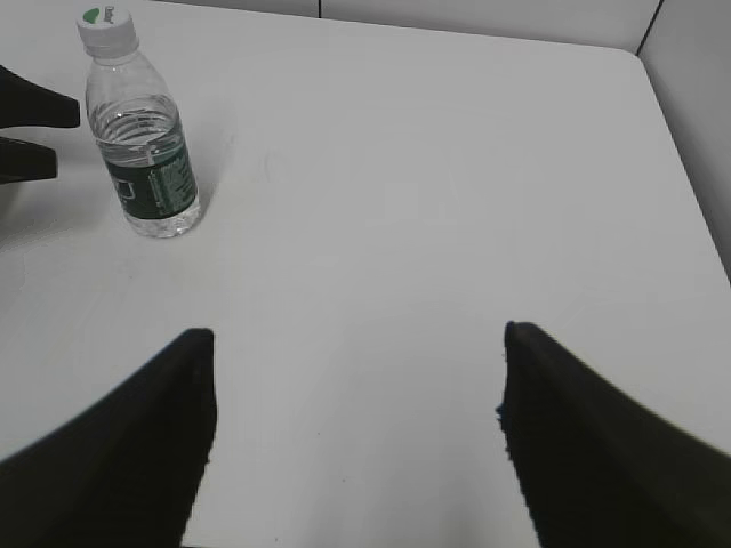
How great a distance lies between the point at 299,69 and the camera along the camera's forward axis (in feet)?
2.054

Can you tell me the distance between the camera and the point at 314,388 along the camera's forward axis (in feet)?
1.248

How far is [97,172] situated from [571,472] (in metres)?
0.500

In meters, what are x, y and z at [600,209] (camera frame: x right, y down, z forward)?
(0.212, -0.040, 0.516)

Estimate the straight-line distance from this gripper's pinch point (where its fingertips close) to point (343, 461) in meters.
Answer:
0.253

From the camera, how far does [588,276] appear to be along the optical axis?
1.516ft

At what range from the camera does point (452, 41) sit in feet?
2.253

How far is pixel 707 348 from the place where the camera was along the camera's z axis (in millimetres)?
426

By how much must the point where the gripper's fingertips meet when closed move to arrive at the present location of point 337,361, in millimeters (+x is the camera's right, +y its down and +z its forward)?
(-20, 51, 274)

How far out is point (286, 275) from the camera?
440 millimetres

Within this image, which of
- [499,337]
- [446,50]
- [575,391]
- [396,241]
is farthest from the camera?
[446,50]

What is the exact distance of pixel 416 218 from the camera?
49.1 cm

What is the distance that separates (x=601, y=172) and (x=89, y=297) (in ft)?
1.527

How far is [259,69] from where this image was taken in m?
0.618

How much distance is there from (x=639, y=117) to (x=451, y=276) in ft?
1.068

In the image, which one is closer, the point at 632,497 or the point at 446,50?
the point at 632,497

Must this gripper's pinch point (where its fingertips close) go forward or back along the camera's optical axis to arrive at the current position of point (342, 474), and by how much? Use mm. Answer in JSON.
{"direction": "forward", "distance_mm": 224}

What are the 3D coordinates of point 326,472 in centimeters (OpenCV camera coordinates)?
(-2.6, 13.4, 34.6)

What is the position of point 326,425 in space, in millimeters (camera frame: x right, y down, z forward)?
(-27, 112, 364)

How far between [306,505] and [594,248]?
1.034ft

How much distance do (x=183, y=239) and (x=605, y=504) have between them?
42.2 cm

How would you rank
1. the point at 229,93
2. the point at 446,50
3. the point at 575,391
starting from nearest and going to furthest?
1. the point at 575,391
2. the point at 229,93
3. the point at 446,50

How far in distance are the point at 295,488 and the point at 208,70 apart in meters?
0.453

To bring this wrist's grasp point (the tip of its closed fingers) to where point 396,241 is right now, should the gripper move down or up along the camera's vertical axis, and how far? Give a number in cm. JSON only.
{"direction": "up", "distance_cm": 3.5}

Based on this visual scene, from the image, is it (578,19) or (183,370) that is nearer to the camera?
(183,370)

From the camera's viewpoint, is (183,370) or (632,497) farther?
(183,370)

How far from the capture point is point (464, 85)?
2.065ft
